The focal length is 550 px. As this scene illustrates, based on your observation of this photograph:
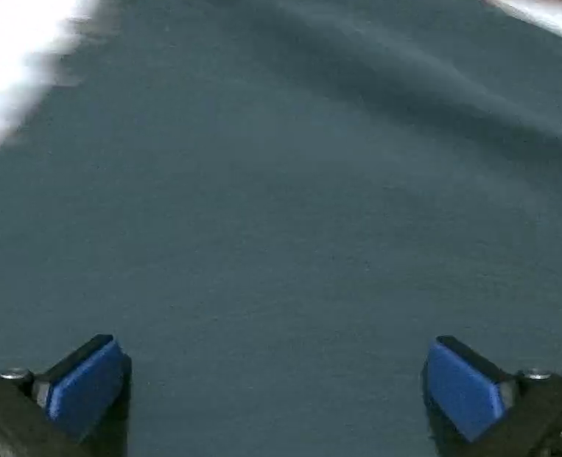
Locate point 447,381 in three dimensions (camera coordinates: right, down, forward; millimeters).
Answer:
(41, 38, 128)

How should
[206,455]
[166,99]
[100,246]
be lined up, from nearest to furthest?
[206,455], [100,246], [166,99]

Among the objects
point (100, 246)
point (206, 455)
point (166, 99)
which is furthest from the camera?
point (166, 99)

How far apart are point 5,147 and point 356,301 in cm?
15.0

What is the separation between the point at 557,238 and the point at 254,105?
0.134 metres

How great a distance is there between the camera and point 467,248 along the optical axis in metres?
0.194

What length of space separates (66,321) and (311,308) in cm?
8.0

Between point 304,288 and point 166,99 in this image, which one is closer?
point 304,288

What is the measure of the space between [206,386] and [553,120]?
189mm

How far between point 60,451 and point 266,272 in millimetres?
117

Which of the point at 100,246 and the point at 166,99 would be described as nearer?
the point at 100,246

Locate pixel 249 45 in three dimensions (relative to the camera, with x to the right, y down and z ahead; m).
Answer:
(-0.014, -0.082, 0.238)

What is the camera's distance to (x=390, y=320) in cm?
17.8

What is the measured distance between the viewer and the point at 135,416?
0.152m

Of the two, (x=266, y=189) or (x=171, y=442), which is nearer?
(x=171, y=442)

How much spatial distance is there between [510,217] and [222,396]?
12.7cm

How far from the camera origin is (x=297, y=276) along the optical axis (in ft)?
0.606

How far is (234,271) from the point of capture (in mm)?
184

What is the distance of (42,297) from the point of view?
0.556ft

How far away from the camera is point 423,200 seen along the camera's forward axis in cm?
20.4

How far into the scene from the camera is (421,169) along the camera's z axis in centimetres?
21.2

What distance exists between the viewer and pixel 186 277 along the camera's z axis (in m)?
0.180

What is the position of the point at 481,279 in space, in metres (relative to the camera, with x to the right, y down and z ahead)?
(0.072, 0.018, 0.187)
